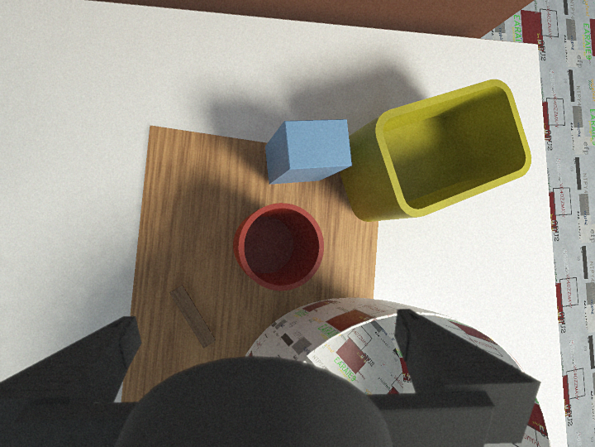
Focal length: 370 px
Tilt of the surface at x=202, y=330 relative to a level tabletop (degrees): 1
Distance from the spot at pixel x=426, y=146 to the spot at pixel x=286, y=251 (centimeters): 22
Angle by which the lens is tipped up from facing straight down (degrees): 15
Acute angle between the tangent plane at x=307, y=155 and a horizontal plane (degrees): 0
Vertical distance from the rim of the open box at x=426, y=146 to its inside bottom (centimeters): 10
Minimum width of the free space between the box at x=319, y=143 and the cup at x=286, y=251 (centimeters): 3
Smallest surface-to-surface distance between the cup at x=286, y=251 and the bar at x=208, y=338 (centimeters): 6
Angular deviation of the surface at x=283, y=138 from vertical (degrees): 1
